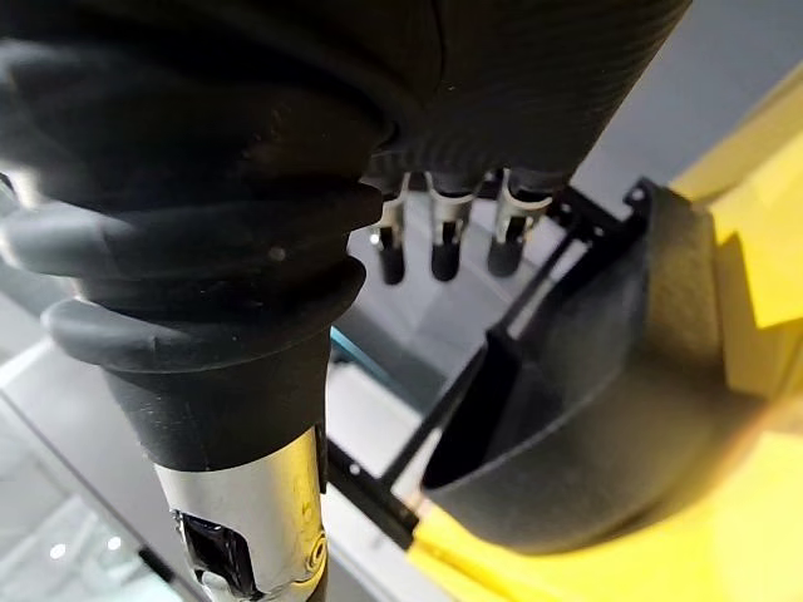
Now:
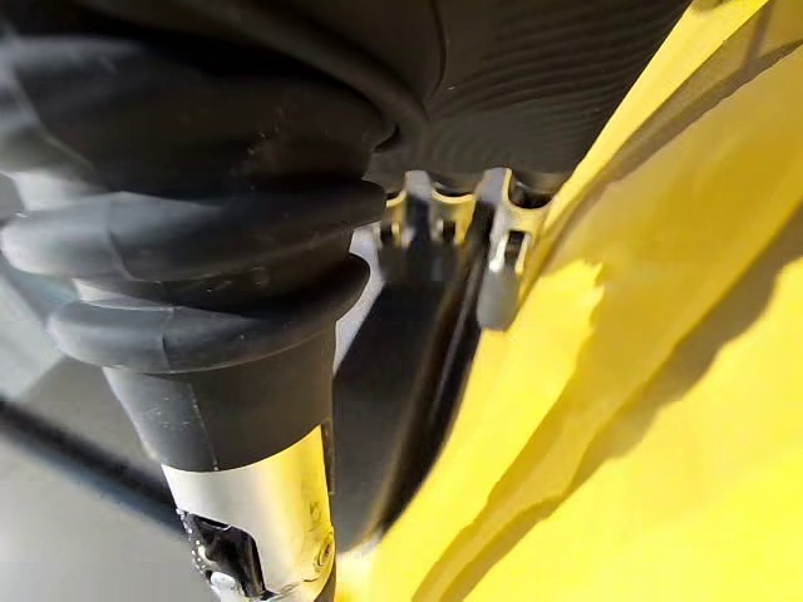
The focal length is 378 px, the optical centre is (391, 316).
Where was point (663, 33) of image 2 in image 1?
on the gripper
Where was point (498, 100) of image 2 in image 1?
on the gripper
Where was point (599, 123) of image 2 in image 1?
on the gripper
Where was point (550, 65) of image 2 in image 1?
on the gripper
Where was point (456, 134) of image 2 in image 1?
on the gripper
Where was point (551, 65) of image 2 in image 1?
on the gripper
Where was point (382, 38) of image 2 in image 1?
on the gripper
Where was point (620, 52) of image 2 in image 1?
on the gripper
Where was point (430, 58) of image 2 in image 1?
on the gripper
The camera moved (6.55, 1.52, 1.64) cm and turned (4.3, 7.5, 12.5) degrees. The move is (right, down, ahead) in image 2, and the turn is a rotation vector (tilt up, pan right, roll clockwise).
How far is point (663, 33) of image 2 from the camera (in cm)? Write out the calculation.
Same point in image 1: it moves with the camera, so can't triangulate
Depth: about 6.4 cm
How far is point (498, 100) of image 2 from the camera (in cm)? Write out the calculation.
Same point in image 1: it moves with the camera, so can't triangulate
Depth: about 7.0 cm
